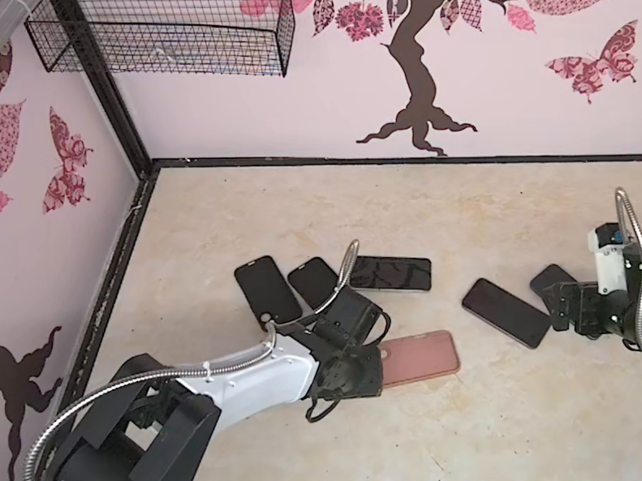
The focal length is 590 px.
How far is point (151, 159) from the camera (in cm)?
126.0
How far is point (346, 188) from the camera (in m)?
1.200
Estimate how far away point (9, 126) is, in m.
0.852
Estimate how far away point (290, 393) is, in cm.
62.4
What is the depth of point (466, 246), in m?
1.100
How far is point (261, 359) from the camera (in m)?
0.577
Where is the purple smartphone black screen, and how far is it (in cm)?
(510, 312), 100.6 cm
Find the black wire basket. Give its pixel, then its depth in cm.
(122, 10), 96.8 cm
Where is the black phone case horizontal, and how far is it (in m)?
(420, 273), 1.060 m
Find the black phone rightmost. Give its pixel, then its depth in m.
(551, 276), 1.053 m
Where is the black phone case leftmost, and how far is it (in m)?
(271, 301), 1.019 m
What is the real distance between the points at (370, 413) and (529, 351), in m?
0.276
